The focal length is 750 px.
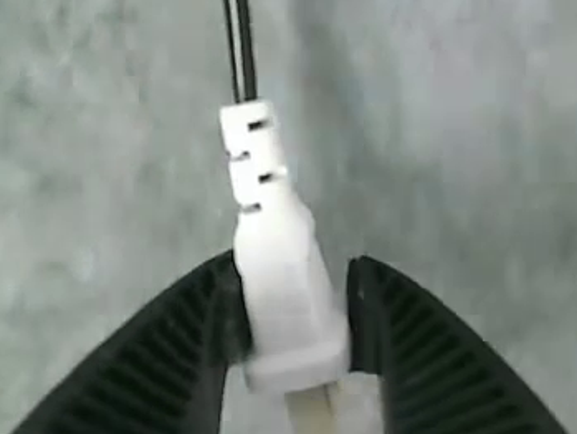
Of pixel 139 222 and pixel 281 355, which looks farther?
pixel 139 222

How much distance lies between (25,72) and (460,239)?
82 millimetres

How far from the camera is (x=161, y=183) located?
0.440 feet

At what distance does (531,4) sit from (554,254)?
4.8cm

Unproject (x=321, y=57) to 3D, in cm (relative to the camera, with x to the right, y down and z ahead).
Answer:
(0.6, -2.7, 12.5)

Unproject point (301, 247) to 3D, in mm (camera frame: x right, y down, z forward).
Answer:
(2, 4, 111)

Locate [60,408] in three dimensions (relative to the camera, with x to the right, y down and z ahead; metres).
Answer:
(-0.027, 0.022, 0.093)

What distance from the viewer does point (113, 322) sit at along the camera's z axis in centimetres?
14.6

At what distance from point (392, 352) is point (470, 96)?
4.9cm

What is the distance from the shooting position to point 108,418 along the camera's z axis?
0.303 ft

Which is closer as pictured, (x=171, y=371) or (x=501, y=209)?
(x=171, y=371)

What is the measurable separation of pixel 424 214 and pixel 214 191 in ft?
0.126

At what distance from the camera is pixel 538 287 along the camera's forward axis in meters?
0.144

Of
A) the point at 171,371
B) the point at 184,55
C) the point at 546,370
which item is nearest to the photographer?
the point at 171,371

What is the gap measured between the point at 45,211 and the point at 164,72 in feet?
0.110

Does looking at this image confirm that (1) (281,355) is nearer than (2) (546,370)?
Yes

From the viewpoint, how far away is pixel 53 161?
0.433ft

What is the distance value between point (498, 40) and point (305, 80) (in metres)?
0.034

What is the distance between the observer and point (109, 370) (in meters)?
0.098

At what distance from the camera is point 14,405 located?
0.504 feet

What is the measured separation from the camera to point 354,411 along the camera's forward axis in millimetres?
155

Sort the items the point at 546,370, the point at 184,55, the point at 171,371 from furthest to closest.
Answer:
the point at 546,370, the point at 184,55, the point at 171,371

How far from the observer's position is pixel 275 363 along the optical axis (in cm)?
11.5
